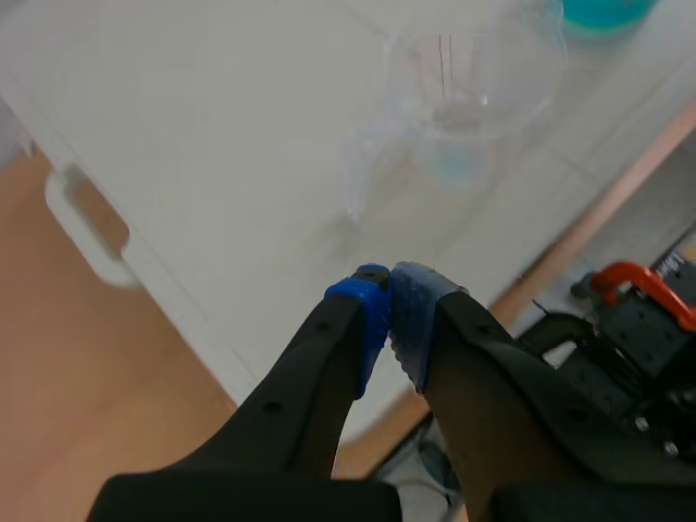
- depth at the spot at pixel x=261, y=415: 0.07 metres
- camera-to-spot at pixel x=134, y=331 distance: 0.55 metres
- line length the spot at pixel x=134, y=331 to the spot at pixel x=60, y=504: 0.21 metres
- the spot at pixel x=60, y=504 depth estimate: 0.49 metres
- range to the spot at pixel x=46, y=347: 0.56 metres
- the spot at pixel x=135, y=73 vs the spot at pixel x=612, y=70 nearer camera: the spot at pixel x=612, y=70
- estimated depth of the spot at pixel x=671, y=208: 1.11 metres
